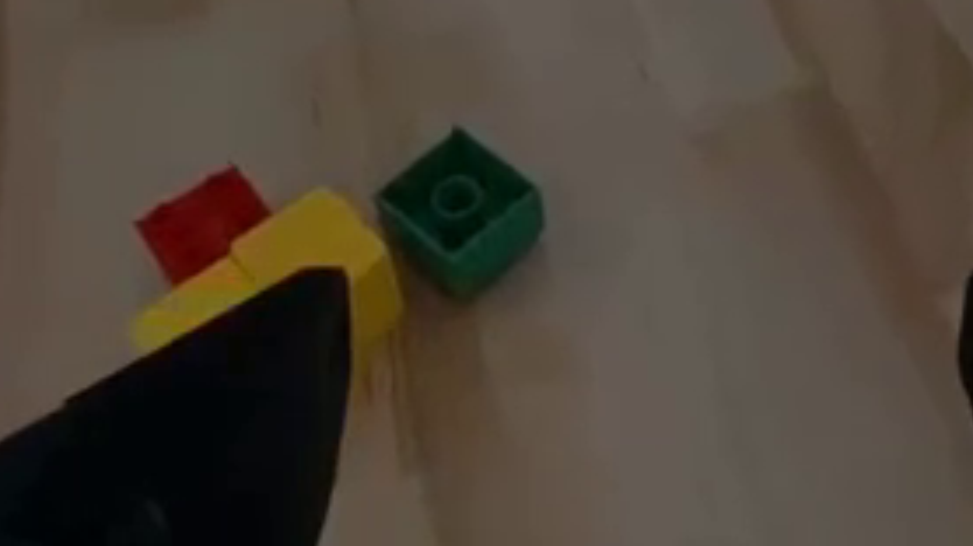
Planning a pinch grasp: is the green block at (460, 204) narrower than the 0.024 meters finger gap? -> nope
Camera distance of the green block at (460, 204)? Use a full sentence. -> The green block at (460, 204) has a depth from the camera of 0.306 meters.
